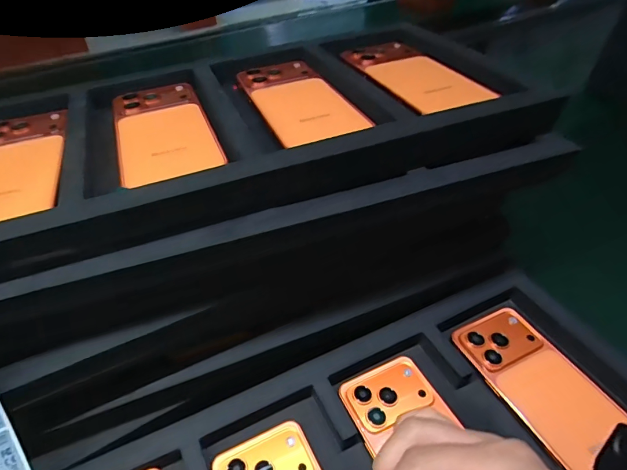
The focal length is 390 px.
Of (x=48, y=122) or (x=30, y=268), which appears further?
(x=48, y=122)

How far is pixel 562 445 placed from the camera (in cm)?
31.6

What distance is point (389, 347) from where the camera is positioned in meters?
0.376

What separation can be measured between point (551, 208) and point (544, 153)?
33.8cm

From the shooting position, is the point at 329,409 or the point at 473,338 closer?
the point at 329,409

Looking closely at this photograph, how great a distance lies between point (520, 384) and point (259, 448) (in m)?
0.224

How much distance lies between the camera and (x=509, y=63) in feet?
5.083

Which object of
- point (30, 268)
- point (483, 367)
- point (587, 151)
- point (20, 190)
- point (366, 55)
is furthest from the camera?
point (587, 151)

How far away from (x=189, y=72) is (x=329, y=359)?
0.304 metres

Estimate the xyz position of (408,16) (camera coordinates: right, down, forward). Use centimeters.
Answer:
(29.6, -69.7, 128.7)

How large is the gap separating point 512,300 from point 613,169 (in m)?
0.456

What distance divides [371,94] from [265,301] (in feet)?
0.686

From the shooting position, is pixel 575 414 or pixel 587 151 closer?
pixel 575 414

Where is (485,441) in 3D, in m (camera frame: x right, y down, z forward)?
(0.077, 0.094, 0.188)

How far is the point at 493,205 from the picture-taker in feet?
1.232

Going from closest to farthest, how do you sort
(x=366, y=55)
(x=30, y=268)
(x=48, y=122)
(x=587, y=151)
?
(x=30, y=268) → (x=48, y=122) → (x=366, y=55) → (x=587, y=151)

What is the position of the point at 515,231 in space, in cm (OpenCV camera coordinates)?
(31.8, -0.6, 66.2)

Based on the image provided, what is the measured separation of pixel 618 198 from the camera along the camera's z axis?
736 mm

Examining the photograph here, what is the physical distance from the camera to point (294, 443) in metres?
0.311

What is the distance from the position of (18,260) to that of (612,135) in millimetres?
826

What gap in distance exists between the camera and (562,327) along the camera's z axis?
38.5 cm

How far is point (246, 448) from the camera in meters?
0.304

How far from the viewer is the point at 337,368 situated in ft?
1.150
